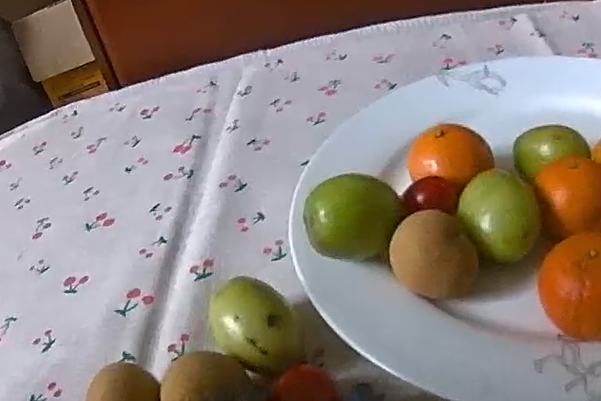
**Range to the brown fruit at 433,259?**
7.0 inches

**Verify: width of the brown fruit at 433,259 > 2 inches?**
No

**Which is more close to camera, the small red fruit at 429,192 or the white plate at 491,349?**
The white plate

